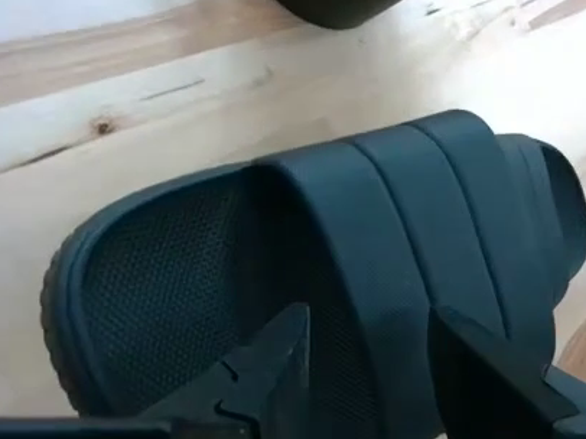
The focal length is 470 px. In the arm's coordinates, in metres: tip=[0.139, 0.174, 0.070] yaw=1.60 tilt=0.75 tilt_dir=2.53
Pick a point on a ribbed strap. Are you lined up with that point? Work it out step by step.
Ribbed strap: at (367, 272)
Spot straight below the gripper: (368, 328)
Gap right in the picture ≈ -0.002 m
Gap up in the picture ≈ 0.013 m
Picture right, in the arm's axes = (cos(yaw), sin(yaw)) = (cos(1.60), sin(1.60)) = (-0.029, 1.000)
Picture up, in the arm's axes = (-sin(yaw), cos(yaw)) = (-1.000, -0.029)
Move = gap right × picture right + gap up × picture up = -0.002 × (-0.029, 1.000) + 0.013 × (-1.000, -0.029) = (-0.013, -0.002) m
Goal = tip + move = (0.139, 0.174) + (-0.013, -0.002) = (0.126, 0.172) m
Distance to move = √((-0.013)² + (-0.002)²) = 0.013 m
Lined up (within 0.02 m)? 0.013 < 0.02, so yes
